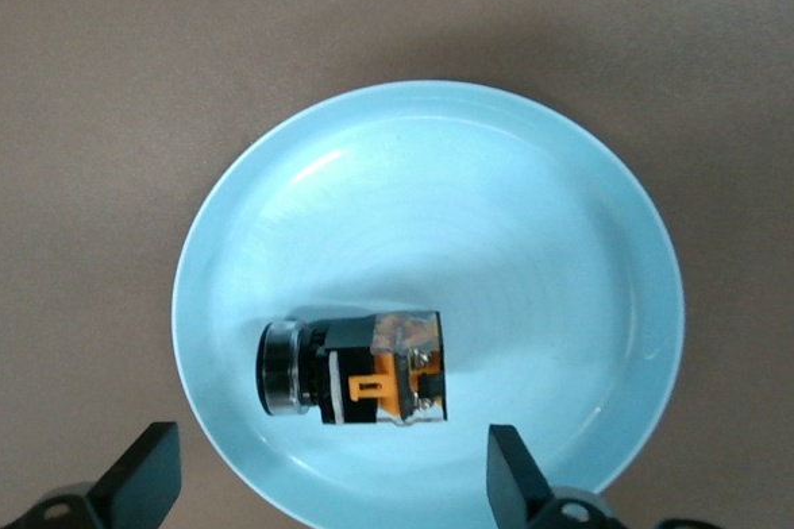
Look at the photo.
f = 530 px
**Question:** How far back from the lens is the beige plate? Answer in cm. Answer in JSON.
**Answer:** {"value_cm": null}

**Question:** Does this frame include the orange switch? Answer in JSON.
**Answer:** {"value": true}

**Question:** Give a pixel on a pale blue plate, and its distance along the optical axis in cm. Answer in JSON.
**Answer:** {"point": [577, 209], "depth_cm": 18.6}

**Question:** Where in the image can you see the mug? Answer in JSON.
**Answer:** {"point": null}

